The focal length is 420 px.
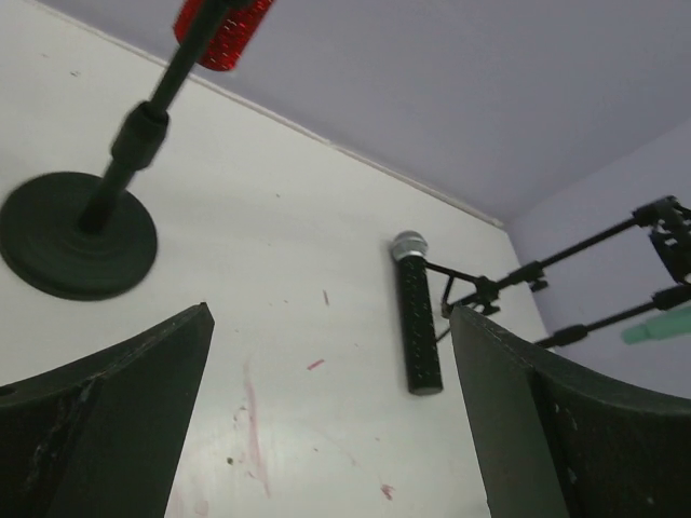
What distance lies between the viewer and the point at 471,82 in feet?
2.031

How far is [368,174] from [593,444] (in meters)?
0.648

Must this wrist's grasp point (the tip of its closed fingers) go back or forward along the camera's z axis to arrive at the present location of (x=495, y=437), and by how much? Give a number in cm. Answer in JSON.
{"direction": "back", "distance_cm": 4.3}

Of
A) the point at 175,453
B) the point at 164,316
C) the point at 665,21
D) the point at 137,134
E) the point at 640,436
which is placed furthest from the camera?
the point at 665,21

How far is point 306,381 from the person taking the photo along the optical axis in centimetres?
41.7

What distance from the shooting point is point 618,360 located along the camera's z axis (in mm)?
817

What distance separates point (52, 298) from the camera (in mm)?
301

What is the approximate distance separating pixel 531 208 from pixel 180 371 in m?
1.009

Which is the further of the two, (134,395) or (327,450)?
(327,450)

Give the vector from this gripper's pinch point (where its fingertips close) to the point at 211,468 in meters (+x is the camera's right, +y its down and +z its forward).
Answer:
(-0.098, 0.138, 0.171)

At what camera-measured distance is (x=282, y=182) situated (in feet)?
1.744

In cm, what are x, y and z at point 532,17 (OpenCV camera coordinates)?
(23.9, -31.9, 54.1)

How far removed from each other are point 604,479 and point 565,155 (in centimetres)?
89.9

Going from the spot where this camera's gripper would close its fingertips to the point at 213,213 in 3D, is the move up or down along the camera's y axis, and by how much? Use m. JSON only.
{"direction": "up", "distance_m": 0.071}

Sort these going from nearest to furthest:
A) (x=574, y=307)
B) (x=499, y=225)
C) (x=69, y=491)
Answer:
(x=69, y=491), (x=574, y=307), (x=499, y=225)

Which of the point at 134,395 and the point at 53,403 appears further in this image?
the point at 134,395

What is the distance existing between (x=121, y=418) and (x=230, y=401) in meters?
0.280

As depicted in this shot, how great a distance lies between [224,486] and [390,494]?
7.13 inches

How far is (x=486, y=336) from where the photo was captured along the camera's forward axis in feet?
0.370

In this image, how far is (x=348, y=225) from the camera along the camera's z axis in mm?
584

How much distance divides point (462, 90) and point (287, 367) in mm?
480

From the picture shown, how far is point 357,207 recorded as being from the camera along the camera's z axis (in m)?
0.620

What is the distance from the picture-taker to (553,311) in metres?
0.919

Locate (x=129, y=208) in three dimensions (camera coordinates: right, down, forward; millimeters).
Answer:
(-187, -47, 359)

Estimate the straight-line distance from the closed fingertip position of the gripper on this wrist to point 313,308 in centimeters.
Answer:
32.3

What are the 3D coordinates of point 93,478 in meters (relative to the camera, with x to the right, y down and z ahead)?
(-0.050, 0.042, 0.082)
